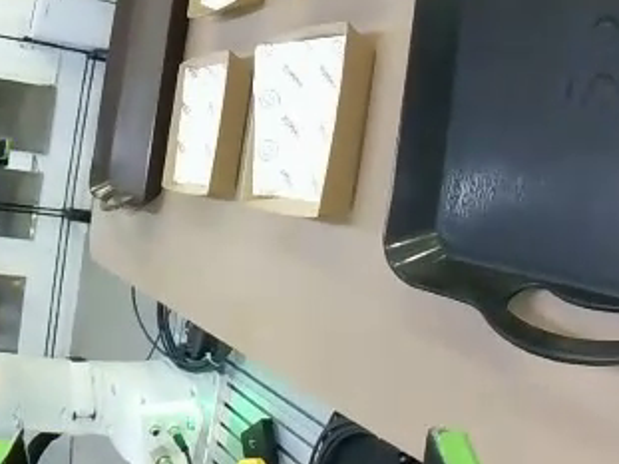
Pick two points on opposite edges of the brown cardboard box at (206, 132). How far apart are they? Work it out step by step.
Physical span ≈ 14.3 cm
Opposite edges: (198, 193), (218, 55)
Span in pixels = √((218 − 198)² + (193 − 55)²) = 139 px
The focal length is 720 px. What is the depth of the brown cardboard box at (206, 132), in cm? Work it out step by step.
Distance = focal length × physical span ÷ span in pixels = 720 × 14.3 ÷ 139 = 74.1 cm
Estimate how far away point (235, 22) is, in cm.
73.9
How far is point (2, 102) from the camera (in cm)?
388.1
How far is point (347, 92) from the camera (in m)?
0.510
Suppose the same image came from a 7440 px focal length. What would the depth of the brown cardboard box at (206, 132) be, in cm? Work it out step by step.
Distance = focal length × physical span ÷ span in pixels = 7440 × 14.3 ÷ 139 = 765.4 cm
